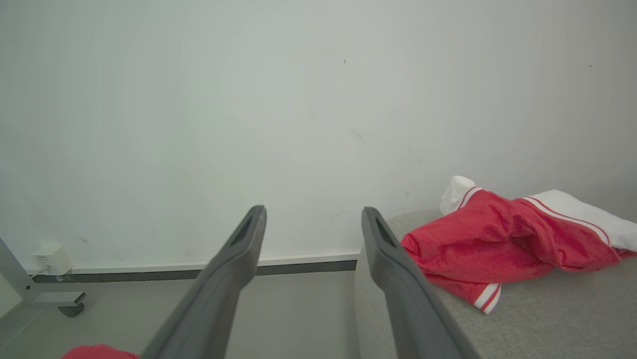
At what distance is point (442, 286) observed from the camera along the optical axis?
25.6 centimetres

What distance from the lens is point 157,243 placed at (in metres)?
0.711

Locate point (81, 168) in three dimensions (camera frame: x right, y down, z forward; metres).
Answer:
(-0.620, -0.032, 0.611)

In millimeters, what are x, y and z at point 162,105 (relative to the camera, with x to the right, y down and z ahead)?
(-355, -172, 545)

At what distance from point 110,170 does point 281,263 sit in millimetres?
526

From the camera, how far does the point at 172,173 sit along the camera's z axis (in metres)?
0.617

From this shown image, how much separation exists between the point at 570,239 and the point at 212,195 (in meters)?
0.671

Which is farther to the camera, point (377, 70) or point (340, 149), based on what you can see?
point (340, 149)

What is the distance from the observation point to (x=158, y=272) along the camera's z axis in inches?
29.57

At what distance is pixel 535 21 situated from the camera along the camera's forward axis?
45.9cm

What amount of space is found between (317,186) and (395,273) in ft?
1.828

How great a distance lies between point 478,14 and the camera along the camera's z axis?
1.511 feet

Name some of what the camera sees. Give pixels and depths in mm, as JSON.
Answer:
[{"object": "grey seat", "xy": [547, 319], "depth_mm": 203}]

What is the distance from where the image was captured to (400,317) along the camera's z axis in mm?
66

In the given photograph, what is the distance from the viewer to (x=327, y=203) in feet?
2.137

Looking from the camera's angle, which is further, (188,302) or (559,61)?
(559,61)

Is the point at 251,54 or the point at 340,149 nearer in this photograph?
the point at 251,54

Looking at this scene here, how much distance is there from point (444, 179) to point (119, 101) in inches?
31.85
